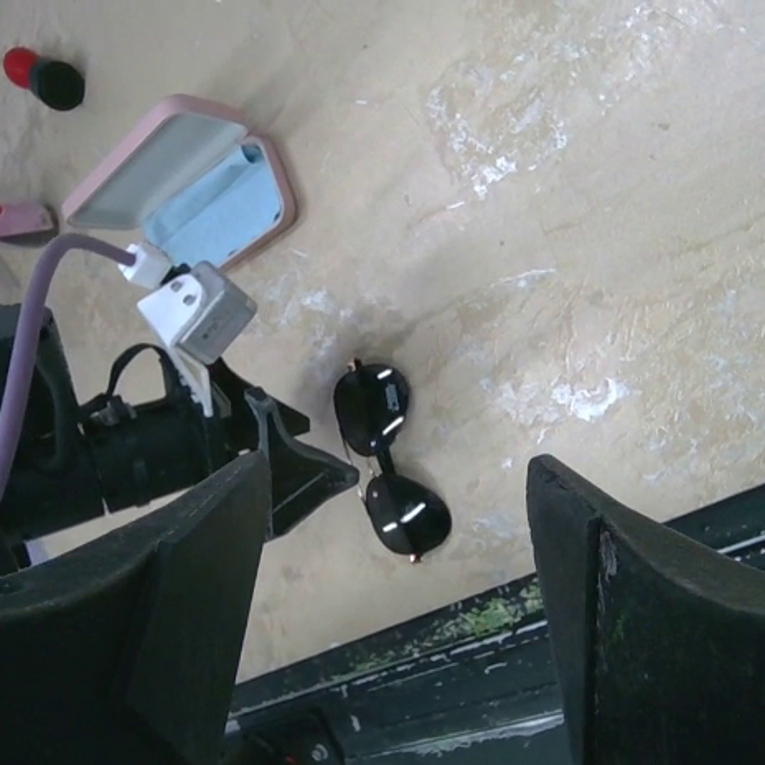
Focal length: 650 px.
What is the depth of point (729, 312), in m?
0.329
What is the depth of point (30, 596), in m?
0.071
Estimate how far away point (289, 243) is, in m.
0.481
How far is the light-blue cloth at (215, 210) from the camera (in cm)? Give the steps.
Physical size ≈ 6.1 cm
Edges: (195, 181), (243, 248)
Size in the image = √((243 - 195)² + (248 - 181)²) = 82 px
Distance = focal length × physical size / size in the image = 650 × 6.1 / 82 = 48.4 cm
